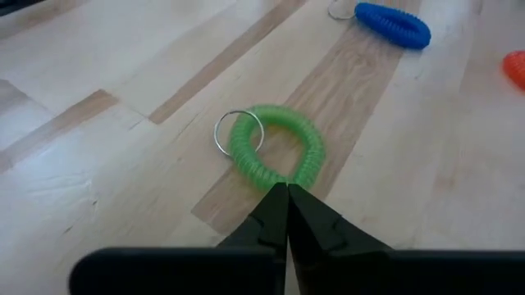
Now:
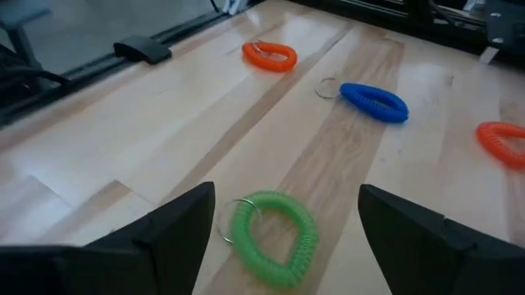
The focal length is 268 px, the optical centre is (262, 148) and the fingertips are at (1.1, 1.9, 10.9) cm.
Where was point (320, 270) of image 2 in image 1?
[326, 186]
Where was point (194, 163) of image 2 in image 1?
[191, 76]
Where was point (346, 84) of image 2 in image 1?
[363, 4]
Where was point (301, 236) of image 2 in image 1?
[307, 151]
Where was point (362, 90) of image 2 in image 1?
[380, 11]
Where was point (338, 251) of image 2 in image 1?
[346, 170]
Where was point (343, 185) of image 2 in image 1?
[353, 106]
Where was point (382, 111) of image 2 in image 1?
[402, 33]
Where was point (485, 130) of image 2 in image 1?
[514, 59]
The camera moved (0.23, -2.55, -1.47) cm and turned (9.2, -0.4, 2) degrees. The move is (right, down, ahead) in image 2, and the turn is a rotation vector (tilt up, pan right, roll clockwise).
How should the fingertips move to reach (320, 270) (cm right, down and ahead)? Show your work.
In image 1: (326, 186)
Lens distortion: small
With the camera's turn undone = (326, 186) rotated by (-9.2, 0.4, -2) degrees = (332, 229)
Disparity in y = 229 − 270 = -41 px
Pixels from centre = 229 − 148 = 81 px
Depth = (focal length × move down − pixels from centre × move ahead) / disparity = (268 × (-2.55) − 81 × (-1.47)) / (-41) = (-683.4 − (-119.07)) / (-41) = -564.33 / (-41) = 13.8 cm
Right of the camera = (x − centre x) × depth / focal length = (320 − 262) × 13.8 / 268 = 3.0 cm
Down from the camera = (y − centre y) × depth / focal length = (270 − 148) × 13.8 / 268 = 6.3 cm
Offset = (right, down, depth) − fingertips = (3.0, 6.3, 13.8) − (1.1, 1.9, 10.9) = (1.9, 4.4, 2.9) cm
Would the fingertips close on that exact spot? no
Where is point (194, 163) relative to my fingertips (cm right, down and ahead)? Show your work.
In image 1: (191, 76)
Lens distortion: small
With the camera's turn undone = (191, 76) rotated by (-9.2, 0.4, -2) degrees = (193, 123)
Disparity in y = 123 − 163 = -40 px
Pixels from centre = 123 − 148 = -25 px
Depth = (focal length × move down − pixels from centre × move ahead) / disparity = (268 × (-2.55) − (-25) × (-1.47)) / (-40) = (-683.4 − 36.75) / (-40) = -720.15 / (-40) = 18.0 cm
Right of the camera = (x − centre x) × depth / focal length = (194 − 262) × 18.0 / 268 = -4.6 cm
Down from the camera = (y − centre y) × depth / focal length = (163 − 148) × 18.0 / 268 = 1.0 cm
Offset = (right, down, depth) − fingertips = (-4.6, 1.0, 18.0) − (1.1, 1.9, 10.9) = (-5.7, -0.9, 7.1) cm
Would the fingertips close on that exact spot? no
